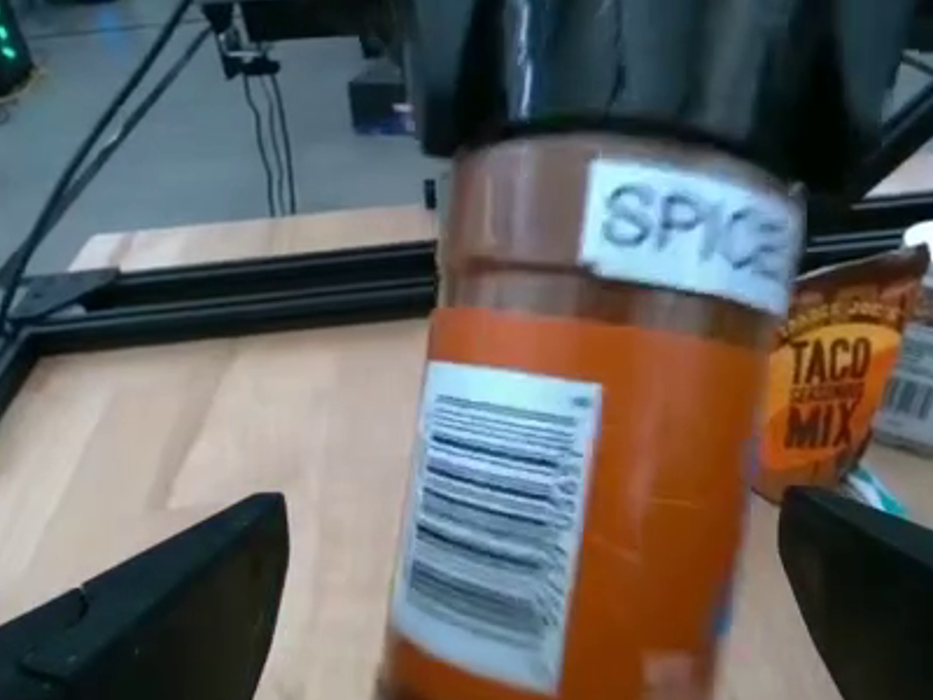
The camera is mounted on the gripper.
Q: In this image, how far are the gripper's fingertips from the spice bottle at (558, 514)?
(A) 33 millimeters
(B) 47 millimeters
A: A
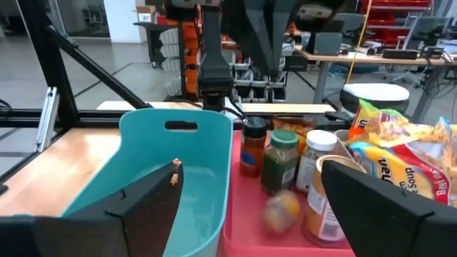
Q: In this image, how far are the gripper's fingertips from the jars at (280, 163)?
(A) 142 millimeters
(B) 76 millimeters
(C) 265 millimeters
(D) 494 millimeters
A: C
